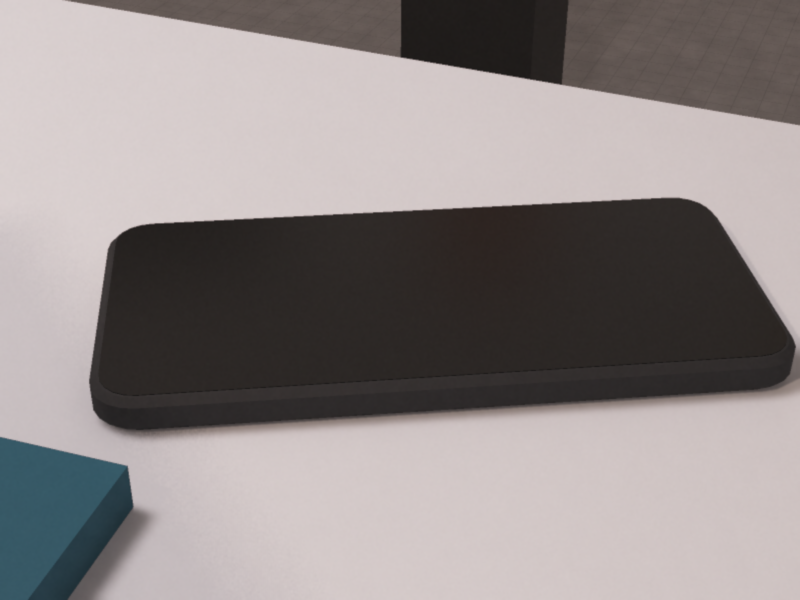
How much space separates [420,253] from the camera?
29.3 centimetres

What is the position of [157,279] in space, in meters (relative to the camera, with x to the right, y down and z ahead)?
(-0.053, -0.004, 0.283)

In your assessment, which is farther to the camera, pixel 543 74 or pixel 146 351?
pixel 543 74

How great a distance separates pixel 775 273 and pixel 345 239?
0.100 metres

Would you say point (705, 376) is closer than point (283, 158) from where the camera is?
Yes

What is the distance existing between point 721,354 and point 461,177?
10.2 centimetres

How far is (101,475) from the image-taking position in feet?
0.746

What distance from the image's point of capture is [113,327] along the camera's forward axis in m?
0.268

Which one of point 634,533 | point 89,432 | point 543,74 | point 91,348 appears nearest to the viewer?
point 634,533

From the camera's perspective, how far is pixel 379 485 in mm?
240

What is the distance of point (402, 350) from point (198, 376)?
0.041m

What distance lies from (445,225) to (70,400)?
9.6cm

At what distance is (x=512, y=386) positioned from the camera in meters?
0.256

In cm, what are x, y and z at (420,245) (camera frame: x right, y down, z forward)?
(0.5, -1.2, 29.6)

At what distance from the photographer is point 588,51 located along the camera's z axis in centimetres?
234.5

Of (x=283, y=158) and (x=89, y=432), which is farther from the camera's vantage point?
(x=283, y=158)

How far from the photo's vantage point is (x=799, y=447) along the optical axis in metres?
0.250

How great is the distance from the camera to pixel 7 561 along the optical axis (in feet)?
0.689

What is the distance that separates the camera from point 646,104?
37.8 cm

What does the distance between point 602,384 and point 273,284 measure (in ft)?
0.245

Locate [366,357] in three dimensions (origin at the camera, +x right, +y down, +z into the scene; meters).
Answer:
(-0.007, 0.012, 0.260)

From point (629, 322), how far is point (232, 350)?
8.2 centimetres

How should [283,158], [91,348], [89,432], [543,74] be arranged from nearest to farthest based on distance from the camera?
[89,432] < [91,348] < [283,158] < [543,74]
